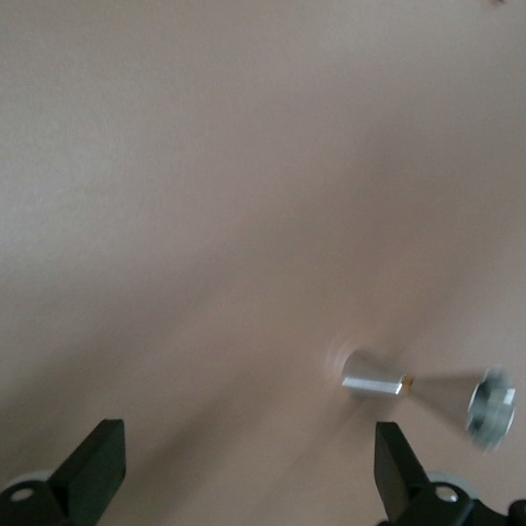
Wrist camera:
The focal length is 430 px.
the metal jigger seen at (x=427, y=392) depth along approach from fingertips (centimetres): 11.7
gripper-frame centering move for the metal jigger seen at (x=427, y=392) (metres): 0.110 right / 0.032 down
